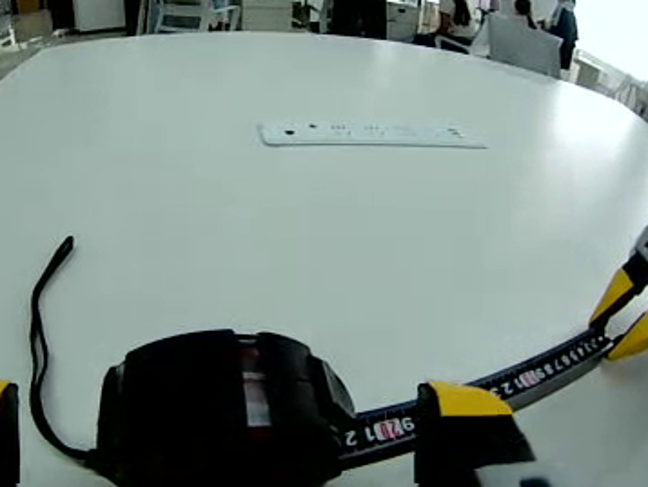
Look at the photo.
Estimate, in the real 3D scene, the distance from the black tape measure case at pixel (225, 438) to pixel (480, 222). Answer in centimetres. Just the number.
29.6
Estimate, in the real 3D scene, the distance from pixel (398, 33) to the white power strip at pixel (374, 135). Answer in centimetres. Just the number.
322.5
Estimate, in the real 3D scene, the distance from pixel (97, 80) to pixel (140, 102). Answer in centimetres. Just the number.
14.0
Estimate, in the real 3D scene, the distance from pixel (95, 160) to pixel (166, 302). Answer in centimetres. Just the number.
18.8
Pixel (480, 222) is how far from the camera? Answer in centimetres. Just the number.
32.5
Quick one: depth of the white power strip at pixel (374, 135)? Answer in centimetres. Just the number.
42.0
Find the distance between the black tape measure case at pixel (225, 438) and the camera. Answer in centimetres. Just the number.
8.8
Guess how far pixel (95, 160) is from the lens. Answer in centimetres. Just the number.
30.1
